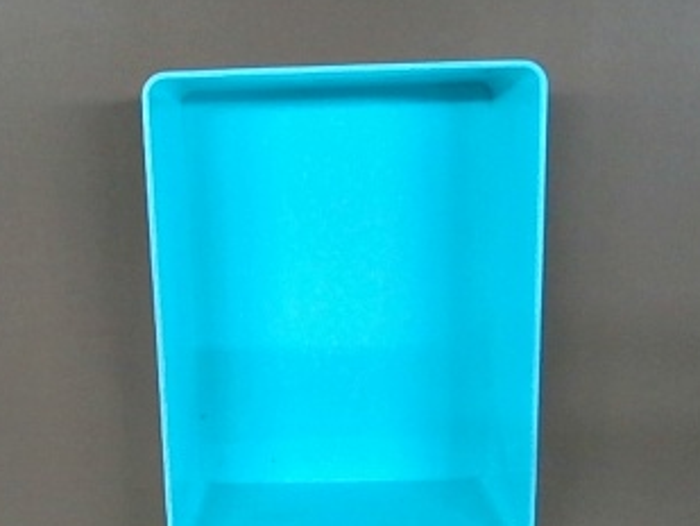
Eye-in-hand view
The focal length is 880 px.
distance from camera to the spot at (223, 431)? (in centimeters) 65.5cm
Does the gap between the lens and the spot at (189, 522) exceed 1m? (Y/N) N
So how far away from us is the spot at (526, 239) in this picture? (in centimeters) 57.2cm
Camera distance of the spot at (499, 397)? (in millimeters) 644mm
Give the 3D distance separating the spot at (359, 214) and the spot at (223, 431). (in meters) 0.192m
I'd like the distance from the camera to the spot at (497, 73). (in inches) 21.2in
